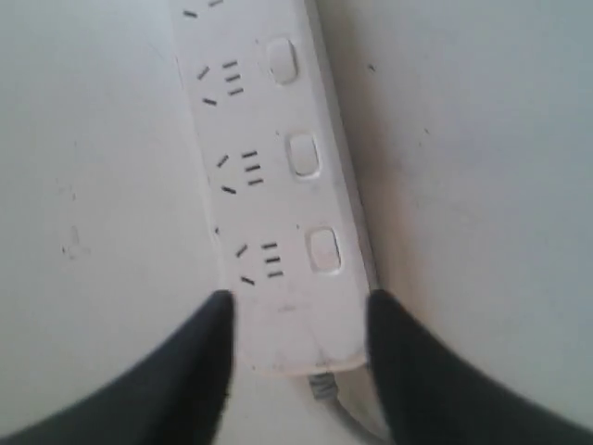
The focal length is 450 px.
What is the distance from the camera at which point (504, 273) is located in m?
0.198

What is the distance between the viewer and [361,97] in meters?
0.221

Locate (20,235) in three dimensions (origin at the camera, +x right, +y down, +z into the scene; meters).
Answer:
(-0.184, 0.023, 0.310)

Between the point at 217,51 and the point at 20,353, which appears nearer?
the point at 217,51

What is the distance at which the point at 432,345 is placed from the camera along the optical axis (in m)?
0.089

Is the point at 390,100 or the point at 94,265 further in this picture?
the point at 94,265

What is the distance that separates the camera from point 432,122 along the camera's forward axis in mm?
209

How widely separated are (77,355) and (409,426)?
266 mm

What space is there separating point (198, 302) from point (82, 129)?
0.136 metres

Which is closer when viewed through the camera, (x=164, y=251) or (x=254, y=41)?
(x=254, y=41)

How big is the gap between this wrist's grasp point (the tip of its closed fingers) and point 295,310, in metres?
0.076

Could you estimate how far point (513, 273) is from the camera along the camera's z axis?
7.76 inches

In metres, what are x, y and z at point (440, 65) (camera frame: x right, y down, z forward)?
(0.067, -0.062, 0.210)

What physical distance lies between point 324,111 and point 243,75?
0.042 meters

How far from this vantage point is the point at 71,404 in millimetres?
290

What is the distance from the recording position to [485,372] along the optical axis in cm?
20.1

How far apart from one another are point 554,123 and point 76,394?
1.001 ft

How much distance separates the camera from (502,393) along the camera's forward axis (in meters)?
0.073

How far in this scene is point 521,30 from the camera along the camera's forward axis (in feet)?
0.650

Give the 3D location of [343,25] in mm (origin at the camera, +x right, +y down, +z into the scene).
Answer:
(24, -87, 226)

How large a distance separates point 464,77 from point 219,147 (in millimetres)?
114

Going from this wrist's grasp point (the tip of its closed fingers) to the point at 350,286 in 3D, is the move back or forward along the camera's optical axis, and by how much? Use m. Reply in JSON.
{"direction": "forward", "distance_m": 0.066}

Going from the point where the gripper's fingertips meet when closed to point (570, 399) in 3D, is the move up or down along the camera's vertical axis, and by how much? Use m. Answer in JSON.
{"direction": "down", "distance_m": 0.049}

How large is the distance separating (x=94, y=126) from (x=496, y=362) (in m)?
0.259

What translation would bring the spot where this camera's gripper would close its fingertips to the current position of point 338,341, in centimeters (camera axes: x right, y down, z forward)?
(1.6, 2.6, 6.9)
